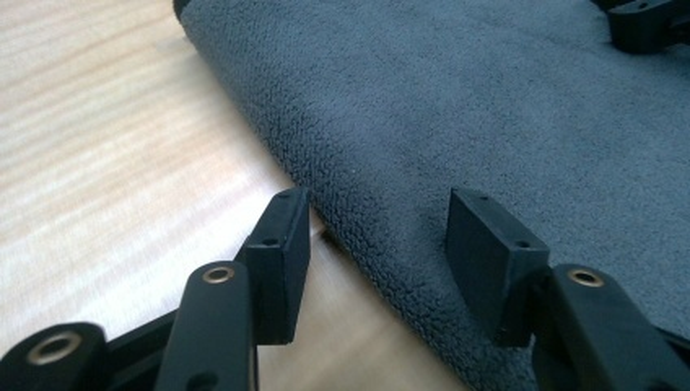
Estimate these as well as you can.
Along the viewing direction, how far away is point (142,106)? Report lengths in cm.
13.6 centimeters or so.

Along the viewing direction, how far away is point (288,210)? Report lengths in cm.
8.4 centimeters or so.

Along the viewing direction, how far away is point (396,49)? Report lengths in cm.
14.5 centimeters or so.

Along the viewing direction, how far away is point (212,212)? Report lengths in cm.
11.6 centimeters or so.

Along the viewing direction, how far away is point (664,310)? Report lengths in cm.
8.9 centimeters or so.

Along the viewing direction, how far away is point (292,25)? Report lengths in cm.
13.7 centimeters or so.

